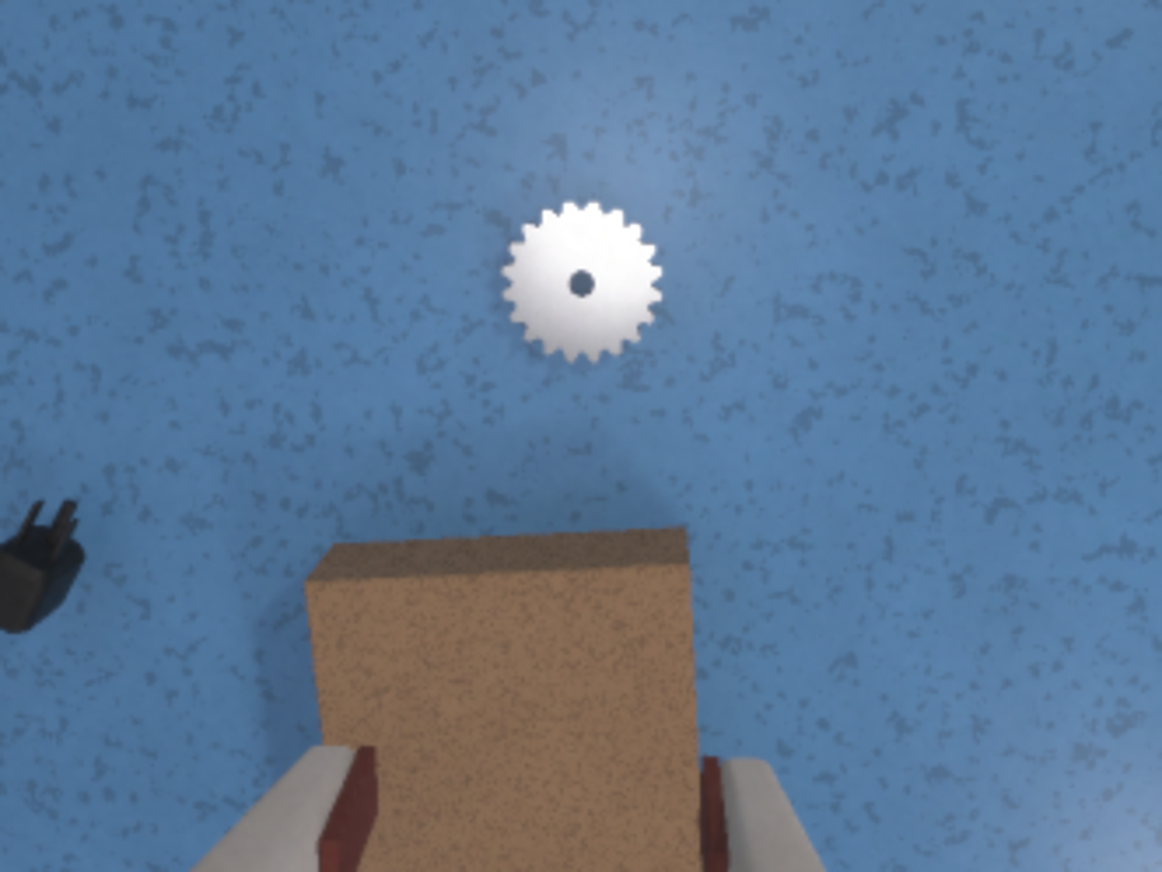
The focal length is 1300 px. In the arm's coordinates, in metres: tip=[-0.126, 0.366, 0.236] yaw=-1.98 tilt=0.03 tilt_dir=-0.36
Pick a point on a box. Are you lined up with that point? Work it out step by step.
Box: at (516, 740)
Going straight down, the gripper lands at: (609, 365)
Error right in the image ≈ -0.026 m
Error up in the image ≈ -0.118 m
Image right, in the arm's axes = (cos(yaw), sin(yaw)) = (cos(-1.98), sin(-1.98)) = (-0.398, -0.917)
Image up, in the arm's axes = (-sin(yaw), cos(yaw)) = (0.917, -0.398)
Move = error right × image right + error up × image up = -0.026 × (-0.398, -0.917) + (-0.118) × (0.917, -0.398) = (-0.098, 0.071) m
Target = tip + move = (-0.126, 0.366) + (-0.098, 0.071) = (-0.224, 0.437) m
Distance to move = √((-0.098)² + 0.071²) = 0.121 m
Lined up (within 0.02 m)? 0.121 ≥ 0.02, so no
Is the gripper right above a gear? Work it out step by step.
Gear: at (572, 253)
Going straight down, the gripper lands at: (609, 365)
Error right in the image ≈ -0.012 m
Error up in the image ≈ 0.037 m
Image right, in the arm's axes = (cos(yaw), sin(yaw)) = (cos(-1.98), sin(-1.98)) = (-0.398, -0.917)
Image up, in the arm's axes = (-sin(yaw), cos(yaw)) = (0.917, -0.398)
Move = error right × image right + error up × image up = -0.012 × (-0.398, -0.917) + 0.037 × (0.917, -0.398) = (0.039, -0.004) m
Target = tip + move = (-0.126, 0.366) + (0.039, -0.004) = (-0.087, 0.362) m
Distance to move = √(0.039² + (-0.004)²) = 0.039 m
Lined up (within 0.02 m)? 0.039 ≥ 0.02, so no
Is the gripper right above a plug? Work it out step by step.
Plug: at (29, 572)
Going straight down, the gripper lands at: (609, 365)
Error right in the image ≈ -0.184 m
Error up in the image ≈ -0.068 m
Image right, in the arm's axes = (cos(yaw), sin(yaw)) = (cos(-1.98), sin(-1.98)) = (-0.398, -0.917)
Image up, in the arm's axes = (-sin(yaw), cos(yaw)) = (0.917, -0.398)
Move = error right × image right + error up × image up = -0.184 × (-0.398, -0.917) + (-0.068) × (0.917, -0.398) = (0.011, 0.196) m
Target = tip + move = (-0.126, 0.366) + (0.011, 0.196) = (-0.115, 0.562) m
Distance to move = √(0.011² + 0.196²) = 0.196 m
Lined up (within 0.02 m)? 0.196 ≥ 0.02, so no
